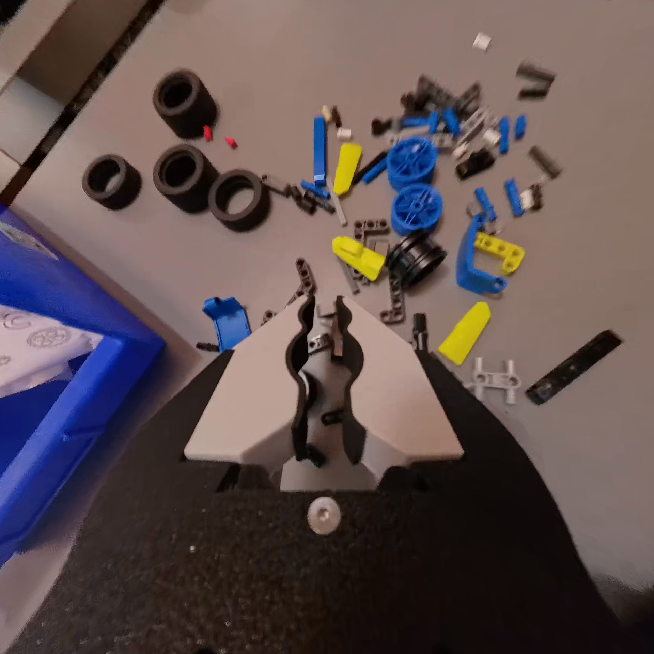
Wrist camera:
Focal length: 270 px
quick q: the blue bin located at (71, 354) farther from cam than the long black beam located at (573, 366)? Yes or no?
yes
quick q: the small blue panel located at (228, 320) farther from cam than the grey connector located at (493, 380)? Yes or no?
yes
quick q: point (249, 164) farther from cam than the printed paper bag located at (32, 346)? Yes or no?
yes
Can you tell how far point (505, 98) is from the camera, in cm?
18.6 centimetres
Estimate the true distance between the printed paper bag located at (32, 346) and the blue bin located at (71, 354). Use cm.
1.9 centimetres
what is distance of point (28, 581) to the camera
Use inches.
7.5 inches
